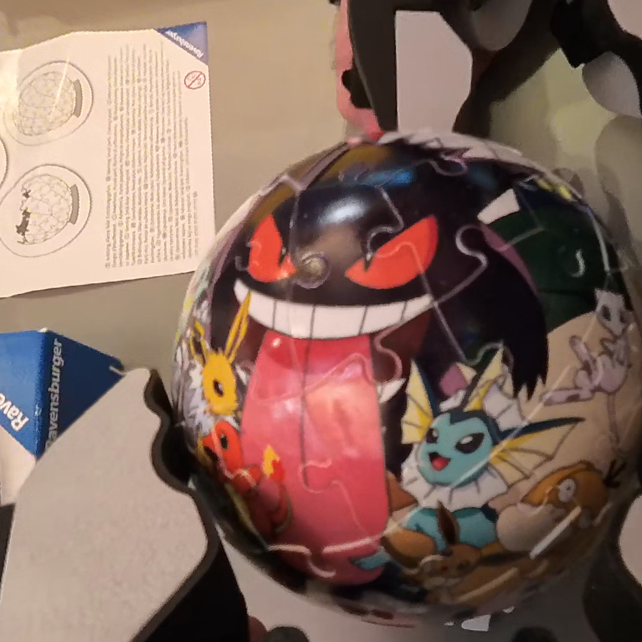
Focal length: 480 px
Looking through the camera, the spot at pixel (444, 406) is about 7.7 centimeters away.
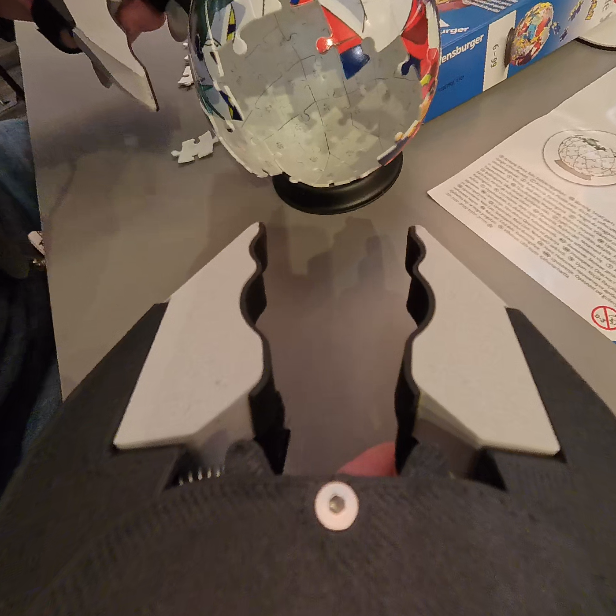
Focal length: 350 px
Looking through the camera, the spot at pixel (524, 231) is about 17.9 centimeters away.
